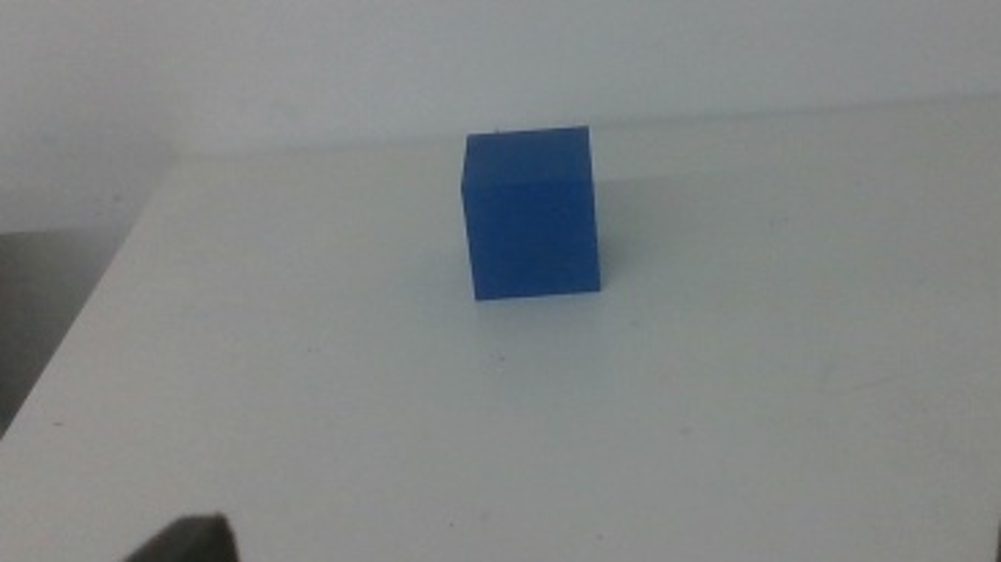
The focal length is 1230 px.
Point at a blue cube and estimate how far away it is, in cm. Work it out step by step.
Location: (527, 167)
Opposite edges: (466, 218), (594, 208)
Apparent size = sqrt((594 - 466)^2 + (218 - 208)^2) = 128 px
Actual size: about 4.9 cm
Depth = focal length * actual size / apparent size = 1230 * 4.9 / 128 = 47.1 cm
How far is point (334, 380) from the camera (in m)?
0.452
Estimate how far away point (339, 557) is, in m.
0.368
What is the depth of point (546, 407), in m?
0.428
